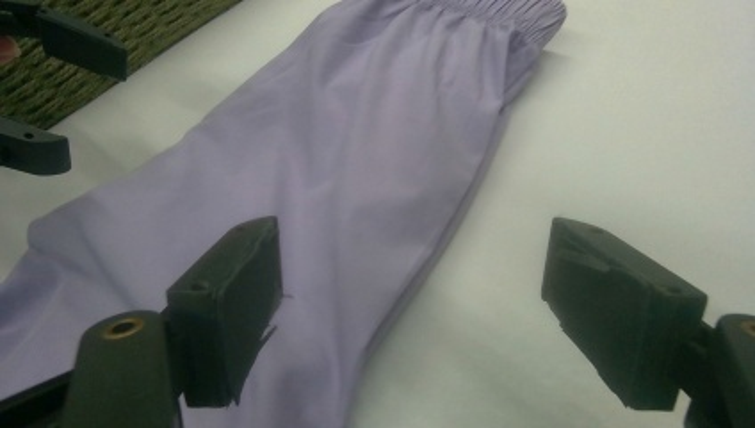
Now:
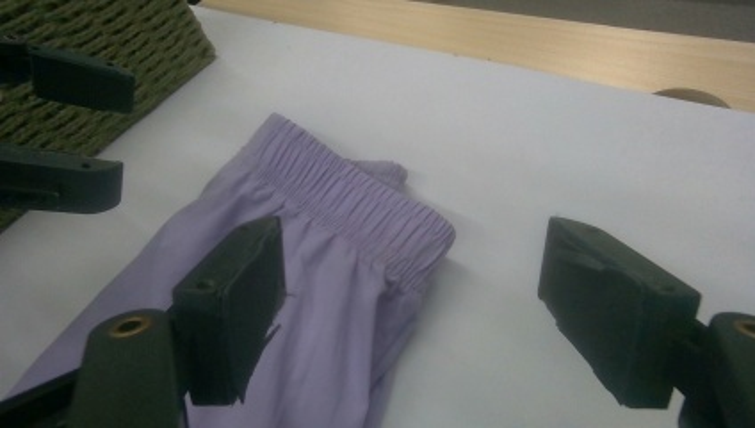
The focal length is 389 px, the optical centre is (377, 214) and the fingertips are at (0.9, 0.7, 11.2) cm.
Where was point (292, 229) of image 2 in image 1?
[426, 18]
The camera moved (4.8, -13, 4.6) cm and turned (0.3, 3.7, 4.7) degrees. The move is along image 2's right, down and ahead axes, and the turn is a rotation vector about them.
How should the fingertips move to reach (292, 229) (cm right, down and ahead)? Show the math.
Match in image 1: (426, 18)
Lens distortion: small
Without the rotation = (426, 18) rotated by (-0.3, -3.7, -4.7) degrees = (385, 19)
Parallax in y = 19 − 229 = -210 px
Pixels from centre = 19 − 214 = -195 px
Depth = (focal length × move down − pixels from centre × move ahead) ÷ parallax = (389 × (-13) − (-195) × 4.6) ÷ (-210) = (-5057 − (-897)) ÷ (-210) = -4160 ÷ (-210) = 19.8 cm
Right of the camera = (x − centre x) × depth ÷ focal length = (292 − 377) × 19.8 ÷ 389 = -4.3 cm
Down from the camera = (y − centre y) × depth ÷ focal length = (229 − 214) × 19.8 ÷ 389 = 0.8 cm
From the fingertips = (right, down, depth) − fingertips = (-4.3, 0.8, 19.8) − (0.9, 0.7, 11.2) = (-5.2, 0.1, 8.6) cm
Between the fingers? no
